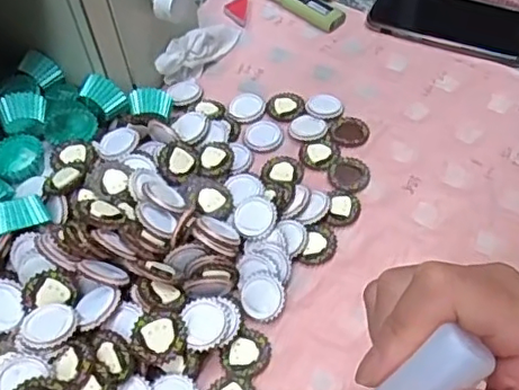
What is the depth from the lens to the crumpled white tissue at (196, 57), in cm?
49.9
